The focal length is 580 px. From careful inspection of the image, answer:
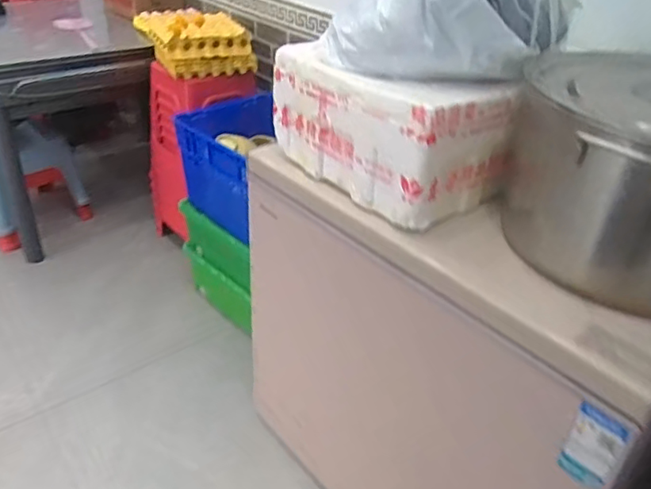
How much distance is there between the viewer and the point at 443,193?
3.284 ft

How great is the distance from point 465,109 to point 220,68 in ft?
4.36

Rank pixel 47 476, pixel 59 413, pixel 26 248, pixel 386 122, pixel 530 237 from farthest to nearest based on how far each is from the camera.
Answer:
pixel 26 248 > pixel 59 413 > pixel 47 476 > pixel 530 237 > pixel 386 122

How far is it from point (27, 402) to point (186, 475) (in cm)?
55.1

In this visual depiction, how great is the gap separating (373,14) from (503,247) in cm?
45.8

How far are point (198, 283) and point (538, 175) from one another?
4.743 ft

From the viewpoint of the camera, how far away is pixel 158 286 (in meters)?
2.16

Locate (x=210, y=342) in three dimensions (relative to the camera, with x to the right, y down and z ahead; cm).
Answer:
(-40.1, 34.1, 201.5)

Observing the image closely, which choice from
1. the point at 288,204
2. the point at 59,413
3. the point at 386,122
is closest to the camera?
the point at 386,122

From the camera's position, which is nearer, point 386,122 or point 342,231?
point 386,122

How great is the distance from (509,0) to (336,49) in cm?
30.4

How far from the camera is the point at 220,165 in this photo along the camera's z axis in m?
1.76

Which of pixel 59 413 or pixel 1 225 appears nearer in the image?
pixel 59 413

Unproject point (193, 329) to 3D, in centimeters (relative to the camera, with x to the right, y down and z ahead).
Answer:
(-47.5, 30.2, 207.3)

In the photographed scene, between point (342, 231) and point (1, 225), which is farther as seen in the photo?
point (1, 225)

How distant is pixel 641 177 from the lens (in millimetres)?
780

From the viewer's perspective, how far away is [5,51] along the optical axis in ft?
6.48

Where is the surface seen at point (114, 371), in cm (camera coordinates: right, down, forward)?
(-65.3, 39.4, 178.6)

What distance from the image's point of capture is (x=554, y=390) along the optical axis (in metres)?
0.82

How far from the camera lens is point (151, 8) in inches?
97.47

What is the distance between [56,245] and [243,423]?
121.9 cm

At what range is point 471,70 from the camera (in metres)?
0.98

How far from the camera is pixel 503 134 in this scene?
1040 millimetres
